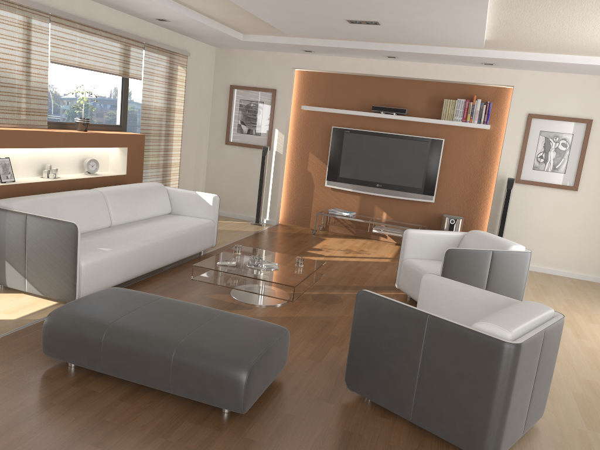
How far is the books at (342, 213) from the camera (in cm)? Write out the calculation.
Edge pixels: (328, 210), (355, 214)
True size ≈ 39.7 cm
Apparent size = √((355 − 328)² + (214 − 210)²) = 27 px
Focal length ≈ 520 px
Distance = focal length × true size ÷ apparent size = 520 × 39.7 ÷ 27 = 764.6 cm
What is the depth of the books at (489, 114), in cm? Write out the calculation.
Edge pixels: (490, 101), (487, 124)
True size ≈ 30.2 cm
Apparent size = √((490 − 487)² + (124 − 101)²) = 23 px
Distance = focal length × true size ÷ apparent size = 520 × 30.2 ÷ 23 = 682.8 cm
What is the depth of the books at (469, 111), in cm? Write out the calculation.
Edge pixels: (472, 102), (467, 122)
True size ≈ 27.9 cm
Apparent size = √((472 − 467)² + (122 − 102)²) = 21 px
Distance = focal length × true size ÷ apparent size = 520 × 27.9 ÷ 21 = 690.9 cm
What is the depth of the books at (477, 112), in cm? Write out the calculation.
Edge pixels: (478, 99), (475, 123)
True size ≈ 32.6 cm
Apparent size = √((478 − 475)² + (123 − 99)²) = 24 px
Distance = focal length × true size ÷ apparent size = 520 × 32.6 ÷ 24 = 706.3 cm
